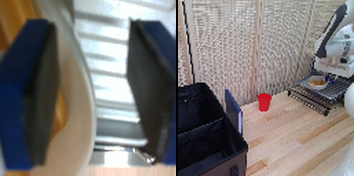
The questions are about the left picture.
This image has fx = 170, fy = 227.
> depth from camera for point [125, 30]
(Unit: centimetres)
19.4 centimetres
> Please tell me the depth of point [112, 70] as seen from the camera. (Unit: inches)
8.3 inches
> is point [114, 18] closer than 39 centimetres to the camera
Yes
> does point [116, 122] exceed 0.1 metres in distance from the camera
Yes
